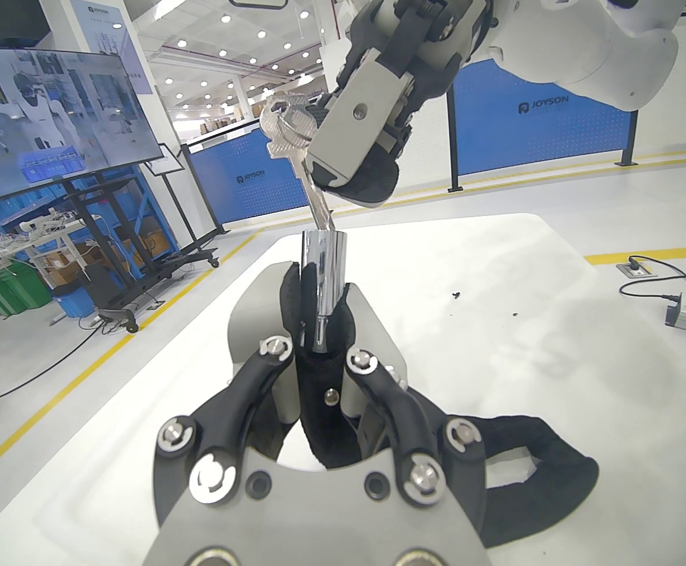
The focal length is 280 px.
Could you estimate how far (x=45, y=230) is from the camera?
6.369ft

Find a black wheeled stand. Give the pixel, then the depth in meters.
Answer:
[97,236], 1.851 meters

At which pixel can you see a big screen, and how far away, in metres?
(54, 114), 1.490 metres

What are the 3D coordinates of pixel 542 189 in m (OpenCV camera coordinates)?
(1.677, -0.789, 2.390)

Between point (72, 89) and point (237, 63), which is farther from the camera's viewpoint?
point (237, 63)

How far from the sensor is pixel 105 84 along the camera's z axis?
1817 mm

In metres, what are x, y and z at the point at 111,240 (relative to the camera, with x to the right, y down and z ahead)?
(-2.021, -0.376, 2.214)

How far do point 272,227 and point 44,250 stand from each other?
2.235 m

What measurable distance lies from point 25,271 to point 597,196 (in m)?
5.686

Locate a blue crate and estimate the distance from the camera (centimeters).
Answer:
(75, 305), 215.4 centimeters

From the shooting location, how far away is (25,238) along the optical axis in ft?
6.237

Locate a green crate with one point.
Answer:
(6, 293)

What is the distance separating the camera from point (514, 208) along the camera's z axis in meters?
2.152

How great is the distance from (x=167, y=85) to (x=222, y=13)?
119.6 cm

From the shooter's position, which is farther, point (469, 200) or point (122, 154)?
point (469, 200)

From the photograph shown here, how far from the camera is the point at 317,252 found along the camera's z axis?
12.2 cm

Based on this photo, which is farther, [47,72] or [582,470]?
[47,72]

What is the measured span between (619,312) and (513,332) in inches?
4.75

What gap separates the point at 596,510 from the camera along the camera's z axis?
0.522ft

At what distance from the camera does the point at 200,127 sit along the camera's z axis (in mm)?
3219

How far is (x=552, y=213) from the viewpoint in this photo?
76.76 inches
